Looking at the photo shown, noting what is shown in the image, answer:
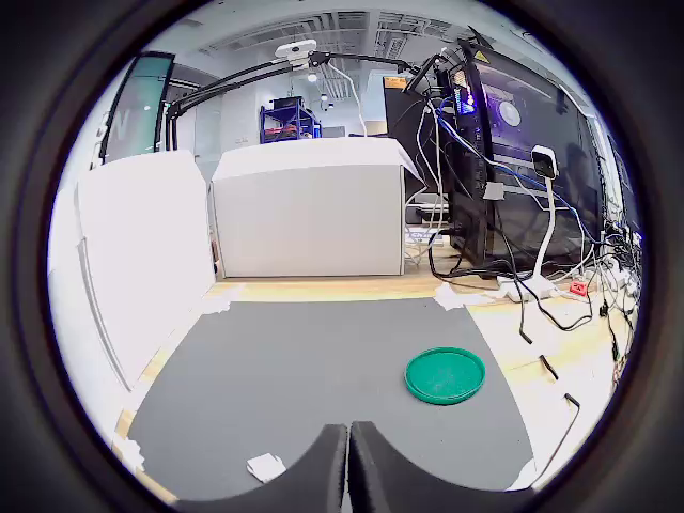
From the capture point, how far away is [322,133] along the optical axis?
468.4cm

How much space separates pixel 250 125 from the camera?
395.0cm

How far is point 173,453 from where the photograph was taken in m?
0.152

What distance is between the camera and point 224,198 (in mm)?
488

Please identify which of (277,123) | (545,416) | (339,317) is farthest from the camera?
(277,123)

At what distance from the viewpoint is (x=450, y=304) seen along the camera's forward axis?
415 millimetres

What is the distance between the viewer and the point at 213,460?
6.49 inches

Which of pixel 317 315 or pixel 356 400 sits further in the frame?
pixel 317 315

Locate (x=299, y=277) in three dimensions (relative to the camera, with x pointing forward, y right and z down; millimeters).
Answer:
(542, -81, 22)

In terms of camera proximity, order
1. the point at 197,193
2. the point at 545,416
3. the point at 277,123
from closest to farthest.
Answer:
the point at 545,416
the point at 197,193
the point at 277,123

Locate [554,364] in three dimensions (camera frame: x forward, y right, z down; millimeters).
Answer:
(234, 247, 118)

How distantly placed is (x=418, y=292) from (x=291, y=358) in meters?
0.230

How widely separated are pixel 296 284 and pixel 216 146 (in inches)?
173.78

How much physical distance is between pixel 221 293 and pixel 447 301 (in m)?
0.372

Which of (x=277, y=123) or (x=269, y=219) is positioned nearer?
(x=269, y=219)

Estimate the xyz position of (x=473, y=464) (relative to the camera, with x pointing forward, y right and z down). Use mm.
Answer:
(151, 102, 158)

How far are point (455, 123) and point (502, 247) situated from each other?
261 mm

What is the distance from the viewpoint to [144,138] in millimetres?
2055

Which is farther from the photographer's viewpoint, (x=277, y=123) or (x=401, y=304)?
(x=277, y=123)

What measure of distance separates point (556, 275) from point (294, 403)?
1.777 feet

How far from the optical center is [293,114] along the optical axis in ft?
13.141

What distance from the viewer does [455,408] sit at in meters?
0.224

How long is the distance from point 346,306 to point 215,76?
3887 millimetres
